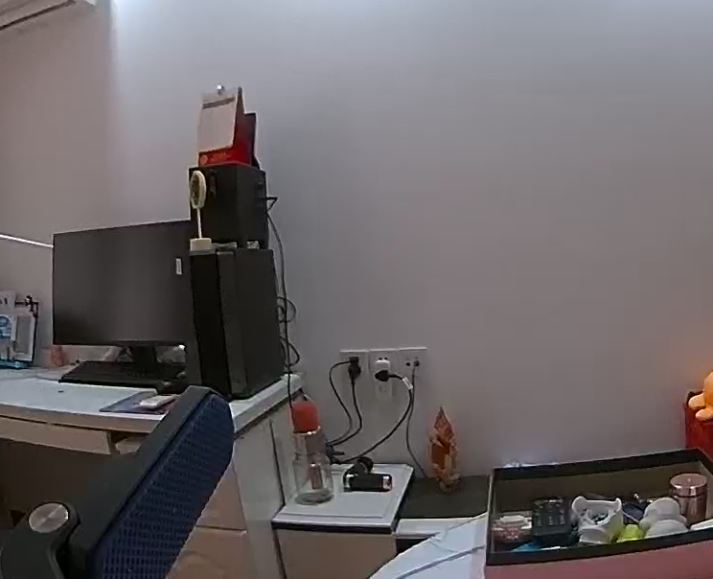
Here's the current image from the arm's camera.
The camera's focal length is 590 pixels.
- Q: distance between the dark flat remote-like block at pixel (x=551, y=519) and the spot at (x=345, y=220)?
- 1.20 metres
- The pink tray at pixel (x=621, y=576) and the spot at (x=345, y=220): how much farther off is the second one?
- 1.22 metres
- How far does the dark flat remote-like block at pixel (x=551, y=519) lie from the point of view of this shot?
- 0.62 metres
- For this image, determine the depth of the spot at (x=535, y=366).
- 1.60 metres
